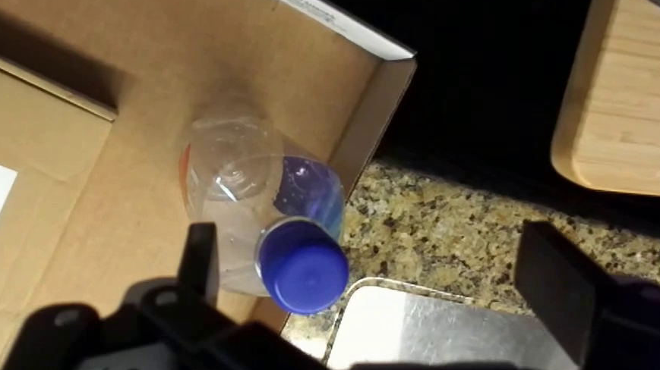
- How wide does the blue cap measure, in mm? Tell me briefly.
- The width across the blue cap works out to 29 millimeters.
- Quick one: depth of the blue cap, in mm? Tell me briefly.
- The blue cap appears at a camera distance of 191 millimeters.
